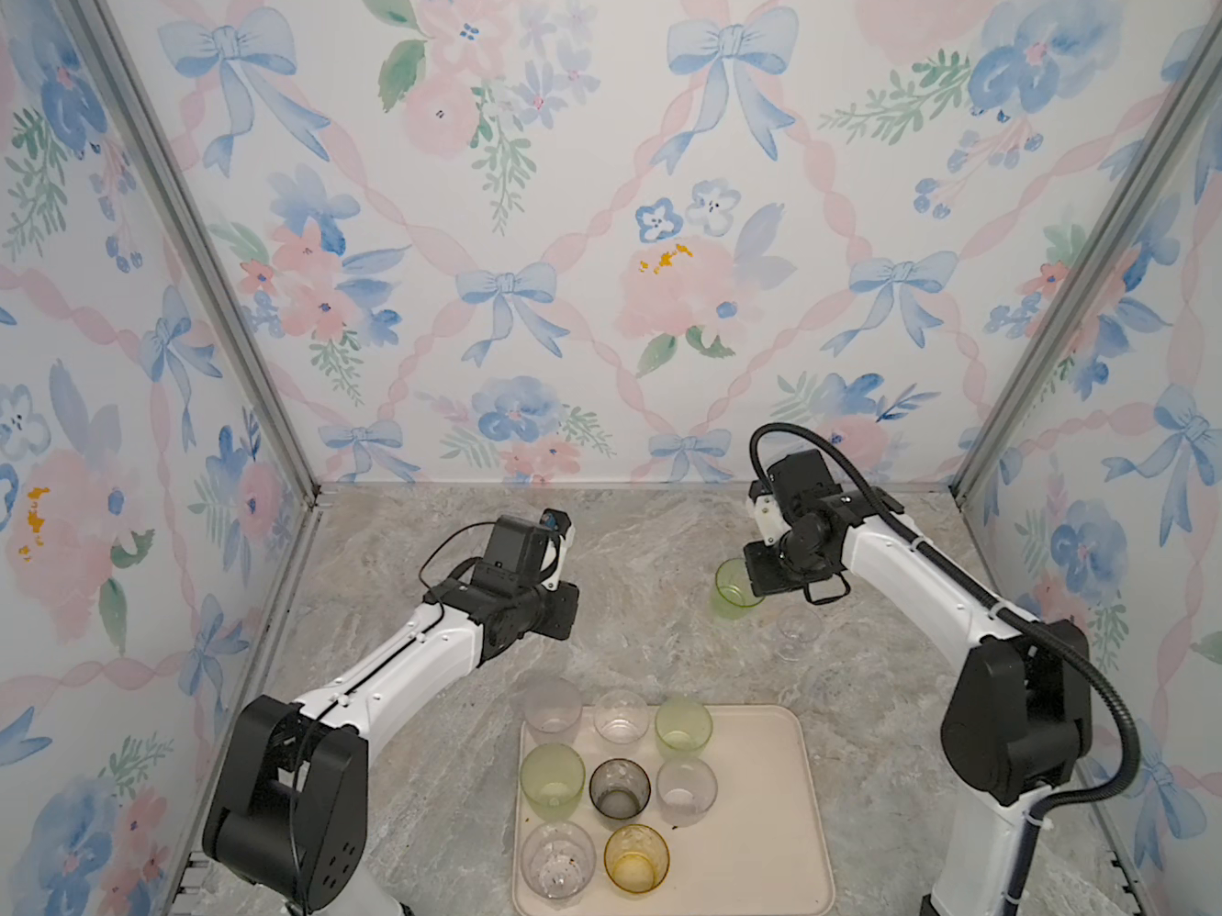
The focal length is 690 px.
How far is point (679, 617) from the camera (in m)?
1.073
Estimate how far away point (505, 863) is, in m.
0.834
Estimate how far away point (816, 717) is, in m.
0.963
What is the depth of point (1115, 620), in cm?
92.1
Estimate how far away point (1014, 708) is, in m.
0.517
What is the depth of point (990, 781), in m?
0.535
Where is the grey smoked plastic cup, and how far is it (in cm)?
(620, 787), 87.8 cm
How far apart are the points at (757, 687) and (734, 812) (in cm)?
19.5
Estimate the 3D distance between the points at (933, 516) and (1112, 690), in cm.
80.6
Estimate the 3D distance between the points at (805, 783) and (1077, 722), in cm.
40.4
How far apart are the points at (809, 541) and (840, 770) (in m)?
0.379
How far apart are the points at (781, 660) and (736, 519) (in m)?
0.294
